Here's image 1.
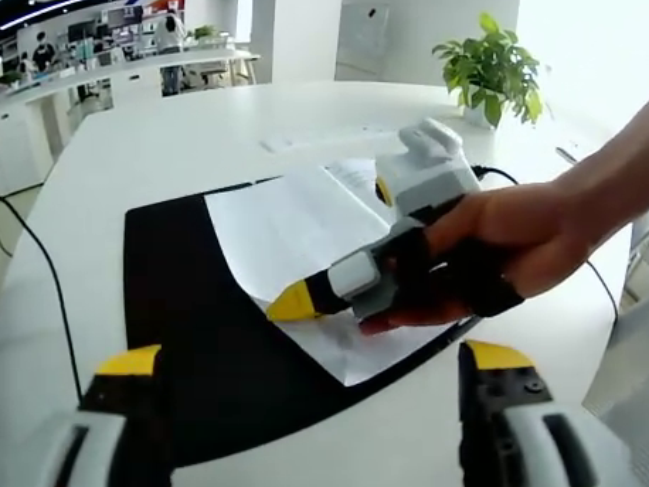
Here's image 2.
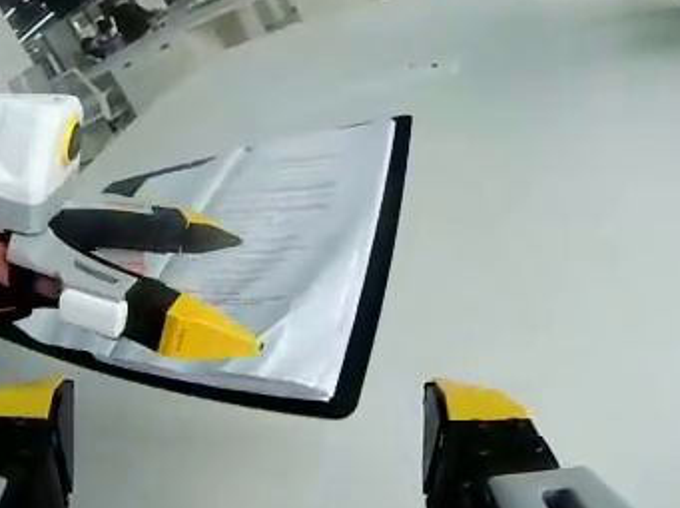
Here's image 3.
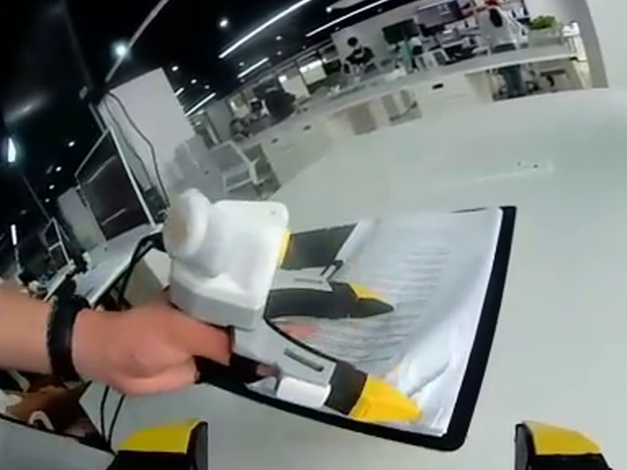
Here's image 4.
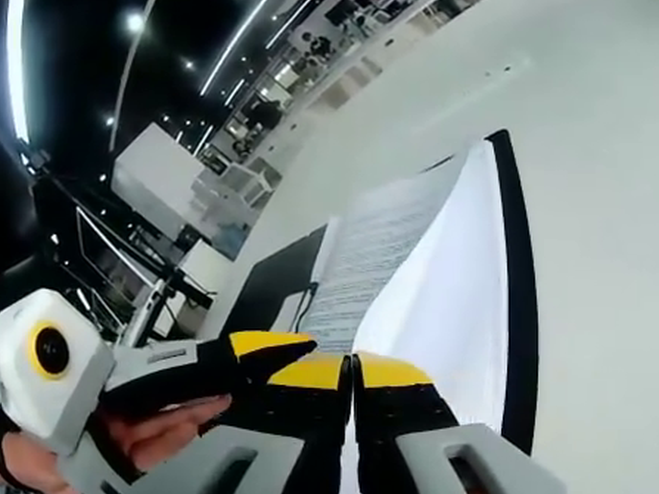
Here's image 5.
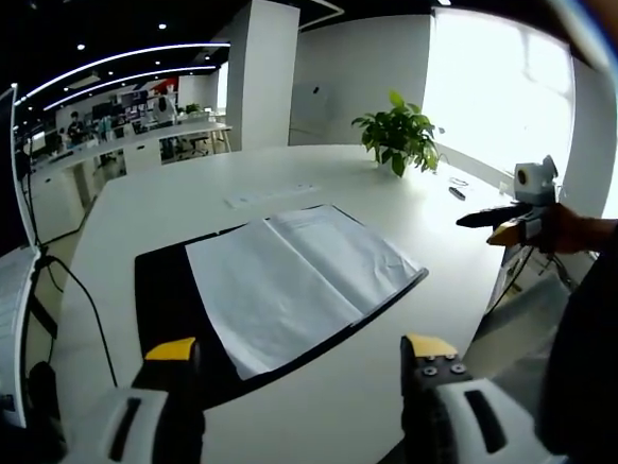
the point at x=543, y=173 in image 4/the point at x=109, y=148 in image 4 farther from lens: The point at x=109, y=148 in image 4
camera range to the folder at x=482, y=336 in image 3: 24.8 cm
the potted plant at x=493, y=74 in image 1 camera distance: 67.2 cm
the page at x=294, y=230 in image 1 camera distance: 33.5 cm
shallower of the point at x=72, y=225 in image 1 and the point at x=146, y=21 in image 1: The point at x=72, y=225 in image 1
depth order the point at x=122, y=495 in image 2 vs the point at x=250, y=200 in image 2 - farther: The point at x=250, y=200 in image 2
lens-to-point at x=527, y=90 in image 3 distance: 346.9 cm
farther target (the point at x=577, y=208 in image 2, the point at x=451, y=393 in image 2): The point at x=577, y=208 in image 2
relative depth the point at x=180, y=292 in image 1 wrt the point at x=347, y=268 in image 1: 5.6 cm
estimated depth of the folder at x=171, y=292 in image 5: 29.4 cm
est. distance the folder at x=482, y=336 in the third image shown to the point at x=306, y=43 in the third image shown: 563.9 cm
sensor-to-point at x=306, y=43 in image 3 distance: 491.9 cm
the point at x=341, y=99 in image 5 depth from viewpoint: 277.8 cm
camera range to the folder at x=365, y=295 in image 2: 27.3 cm
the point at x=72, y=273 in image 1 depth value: 24.1 cm
